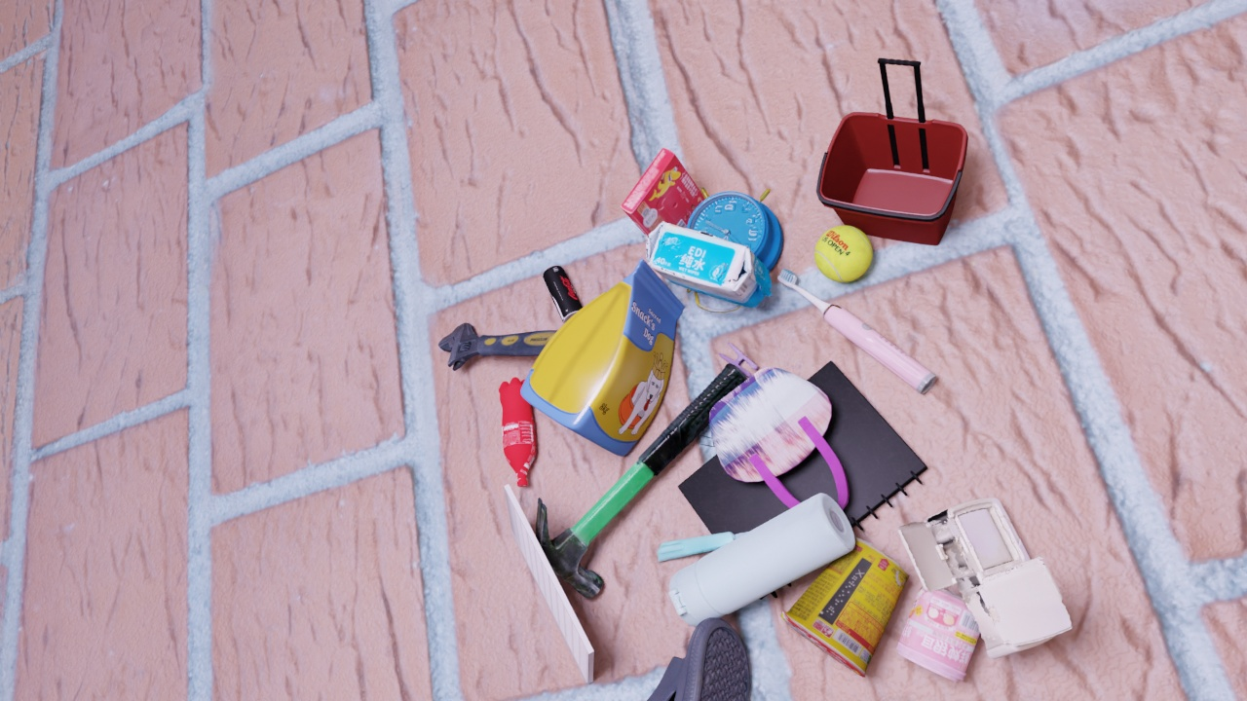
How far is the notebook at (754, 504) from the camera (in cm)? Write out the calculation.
Edges: (709, 531), (869, 400)
True size ~ 23.1 cm
Apparent size = sqrt((869 - 709)**2 + (531 - 400)**2) = 207 px
Focal length ~ 890 px
Distance from the camera = focal length * true size / apparent size = 890 * 23.1 / 207 = 99.3 cm
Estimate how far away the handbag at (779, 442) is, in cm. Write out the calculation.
Edges: (786, 370), (786, 506)
True size ~ 14.9 cm
Apparent size = 506 - 370 = 136 px
Distance from the camera = focal length * true size / apparent size = 890 * 14.9 / 136 = 97.5 cm
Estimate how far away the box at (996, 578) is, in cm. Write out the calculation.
Edges: (950, 508), (1022, 650)
True size ~ 14.6 cm
Apparent size = sqrt((1022 - 950)**2 + (650 - 508)**2) = 159 px
Distance from the camera = focal length * true size / apparent size = 890 * 14.6 / 159 = 81.7 cm
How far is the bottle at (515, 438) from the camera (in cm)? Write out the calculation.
Edges: (513, 378), (524, 487)
True size ~ 14.1 cm
Apparent size = sqrt((524 - 513)**2 + (487 - 378)**2) = 110 px
Distance from the camera = focal length * true size / apparent size = 890 * 14.1 / 110 = 114.1 cm
